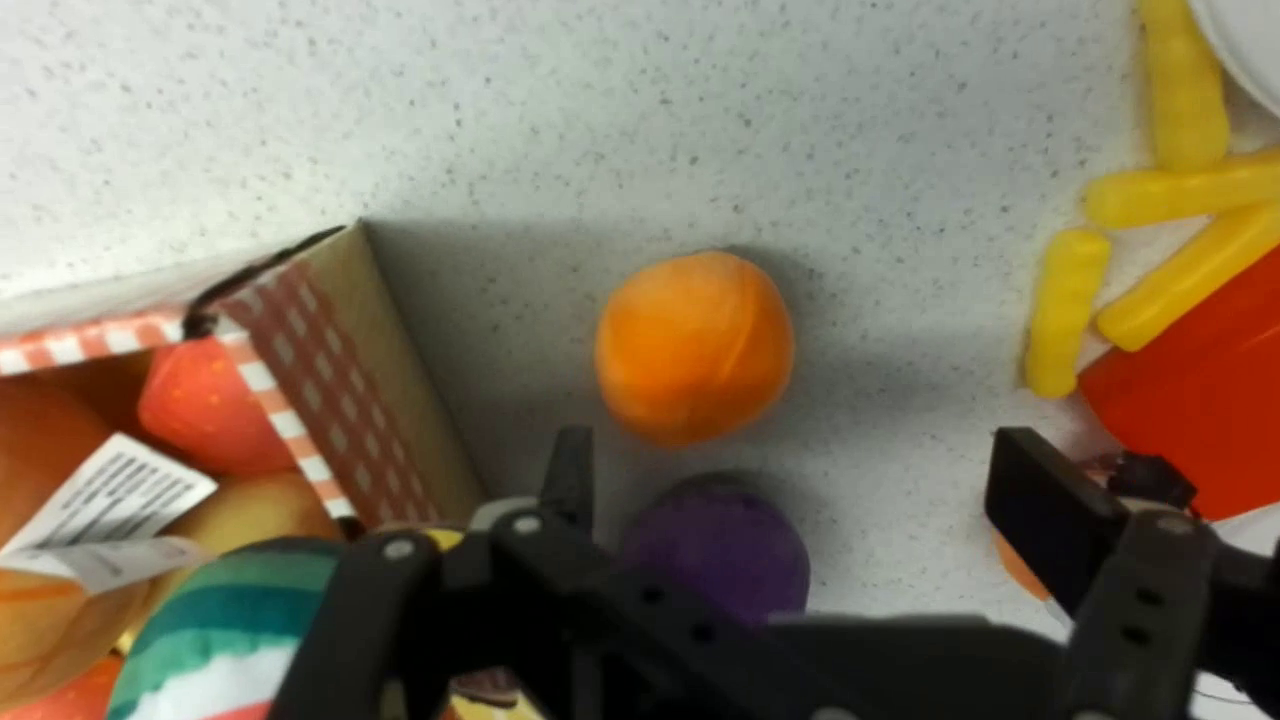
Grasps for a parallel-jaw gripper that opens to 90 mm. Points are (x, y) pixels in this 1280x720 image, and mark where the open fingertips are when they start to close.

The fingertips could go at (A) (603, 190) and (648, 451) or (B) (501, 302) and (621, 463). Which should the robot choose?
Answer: A

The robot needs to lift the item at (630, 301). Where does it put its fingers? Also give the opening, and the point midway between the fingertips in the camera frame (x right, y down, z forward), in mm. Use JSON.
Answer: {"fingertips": [[561, 328], [828, 321]], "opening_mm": 77, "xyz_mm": [15, -11, 212]}

